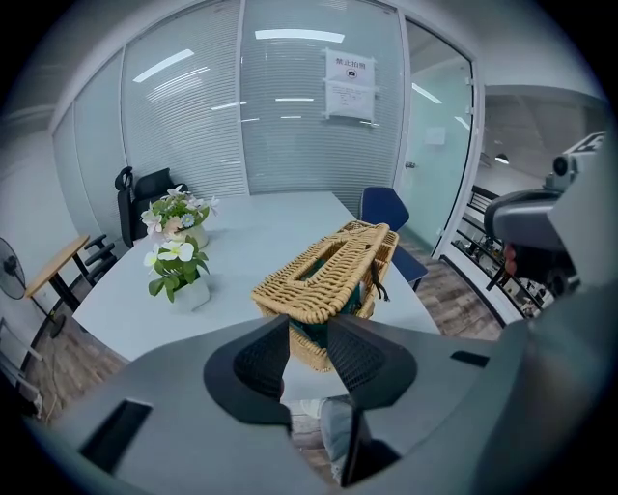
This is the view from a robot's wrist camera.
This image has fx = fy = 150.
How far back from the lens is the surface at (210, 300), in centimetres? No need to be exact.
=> 26
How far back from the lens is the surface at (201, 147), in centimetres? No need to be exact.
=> 72
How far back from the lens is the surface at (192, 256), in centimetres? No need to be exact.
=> 20
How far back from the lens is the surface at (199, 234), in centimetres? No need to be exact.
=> 40
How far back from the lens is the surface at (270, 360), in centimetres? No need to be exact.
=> 7
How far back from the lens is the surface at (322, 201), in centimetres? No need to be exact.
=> 79
